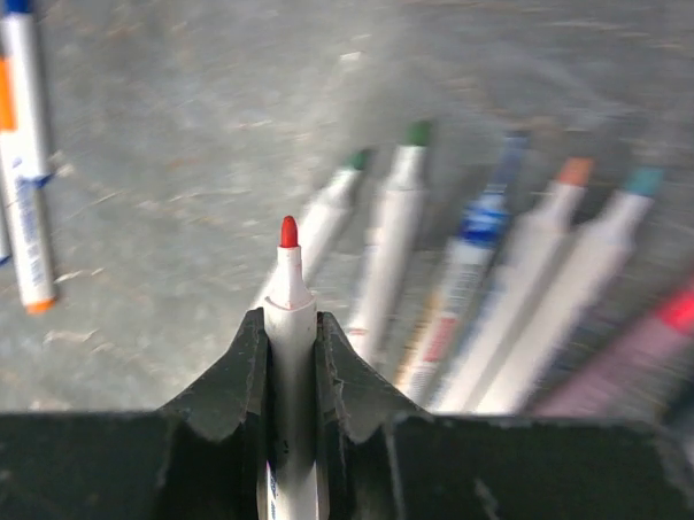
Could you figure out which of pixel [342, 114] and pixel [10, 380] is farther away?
pixel [10, 380]
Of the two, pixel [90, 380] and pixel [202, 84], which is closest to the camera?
pixel [202, 84]
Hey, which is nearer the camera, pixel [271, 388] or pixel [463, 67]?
pixel [271, 388]
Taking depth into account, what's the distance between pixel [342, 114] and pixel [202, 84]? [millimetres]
55
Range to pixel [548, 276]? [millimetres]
155
